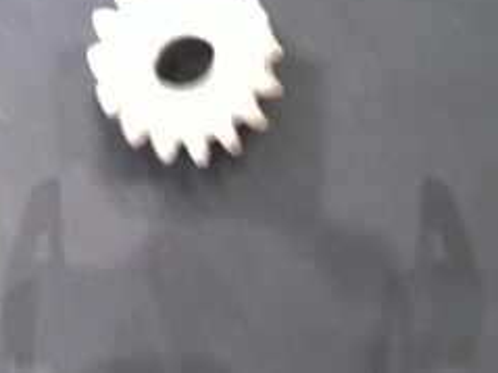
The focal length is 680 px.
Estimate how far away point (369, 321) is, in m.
0.189
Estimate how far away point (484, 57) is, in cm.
17.2
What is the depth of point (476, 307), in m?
0.187
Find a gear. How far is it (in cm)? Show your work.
Position in the image: (203, 90)
Endpoints: (99, 95), (268, 23)
Apparent size = sqrt((268 - 99)**2 + (95 - 23)**2) = 184 px
Real size ~ 4.2 cm
Depth = focal length * real size / apparent size = 680 * 4.2 / 184 = 15.5 cm
